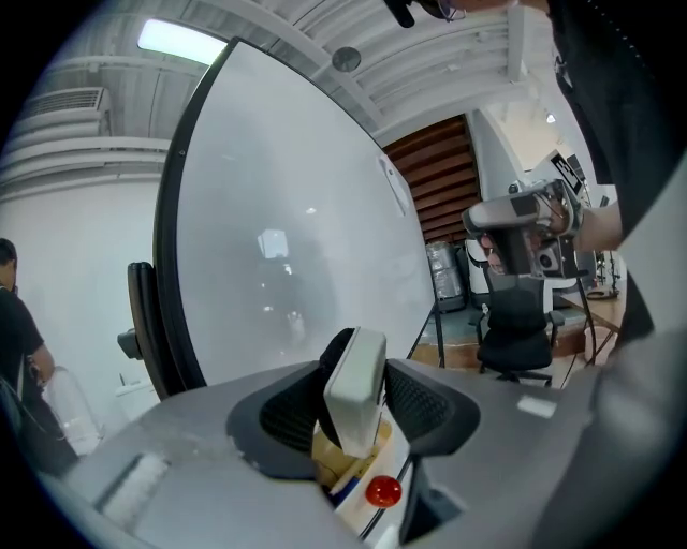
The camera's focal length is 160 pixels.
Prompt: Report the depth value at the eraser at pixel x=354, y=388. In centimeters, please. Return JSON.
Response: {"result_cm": 7.7}

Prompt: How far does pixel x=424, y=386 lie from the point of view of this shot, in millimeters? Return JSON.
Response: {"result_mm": 66}

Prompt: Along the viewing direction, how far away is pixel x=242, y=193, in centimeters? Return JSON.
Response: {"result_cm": 15.0}

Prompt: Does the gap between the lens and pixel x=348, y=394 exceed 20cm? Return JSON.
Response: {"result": false}

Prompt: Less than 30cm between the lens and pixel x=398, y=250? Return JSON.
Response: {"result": false}

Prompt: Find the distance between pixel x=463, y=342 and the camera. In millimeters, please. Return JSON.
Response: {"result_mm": 1467}

